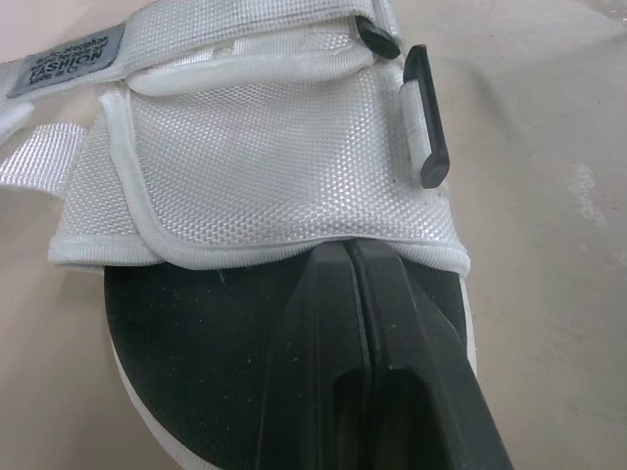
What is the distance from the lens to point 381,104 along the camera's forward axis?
107 millimetres

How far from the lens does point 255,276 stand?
0.315 feet

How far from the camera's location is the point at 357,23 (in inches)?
4.21

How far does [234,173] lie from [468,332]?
0.248 ft

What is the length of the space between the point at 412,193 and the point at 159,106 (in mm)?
88

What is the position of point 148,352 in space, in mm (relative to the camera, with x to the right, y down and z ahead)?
(-42, 30, 98)

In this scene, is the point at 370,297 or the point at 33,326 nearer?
the point at 370,297

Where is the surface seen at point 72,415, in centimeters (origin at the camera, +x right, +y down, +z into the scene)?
(-6.3, 4.7, 9.8)

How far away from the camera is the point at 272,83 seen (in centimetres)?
12.0

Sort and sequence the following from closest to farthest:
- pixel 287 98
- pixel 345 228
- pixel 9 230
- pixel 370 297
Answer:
pixel 370 297, pixel 345 228, pixel 287 98, pixel 9 230

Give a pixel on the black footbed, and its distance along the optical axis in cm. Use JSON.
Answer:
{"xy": [185, 332], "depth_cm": 9.7}

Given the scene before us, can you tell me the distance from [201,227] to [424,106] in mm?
65

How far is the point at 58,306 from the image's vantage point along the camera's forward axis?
12.3 cm

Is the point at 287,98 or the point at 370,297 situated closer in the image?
the point at 370,297

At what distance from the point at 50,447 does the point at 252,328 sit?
59 mm

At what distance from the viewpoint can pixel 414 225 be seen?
0.307 ft

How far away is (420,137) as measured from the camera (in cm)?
9.6

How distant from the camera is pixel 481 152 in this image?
0.149 m
